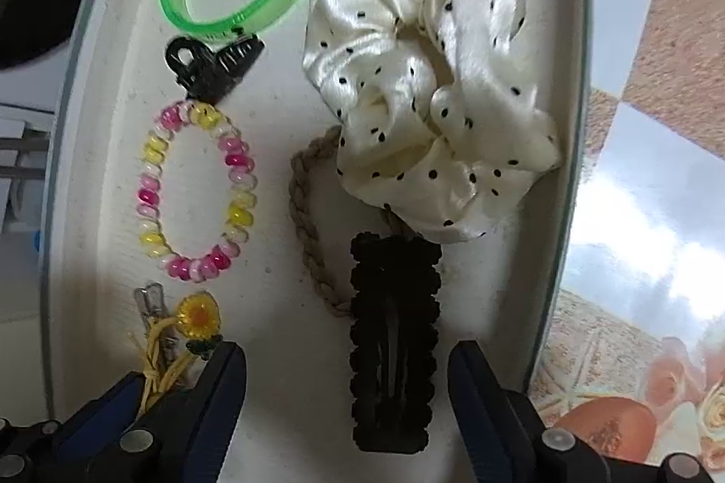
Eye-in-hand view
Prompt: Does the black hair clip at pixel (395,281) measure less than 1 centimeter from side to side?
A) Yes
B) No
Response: B)

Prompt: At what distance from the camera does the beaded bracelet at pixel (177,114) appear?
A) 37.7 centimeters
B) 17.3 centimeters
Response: B)

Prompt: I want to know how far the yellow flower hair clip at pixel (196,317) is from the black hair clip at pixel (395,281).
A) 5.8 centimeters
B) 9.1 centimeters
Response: B)

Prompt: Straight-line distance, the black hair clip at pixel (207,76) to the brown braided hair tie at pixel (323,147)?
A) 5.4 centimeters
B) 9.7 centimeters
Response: A)

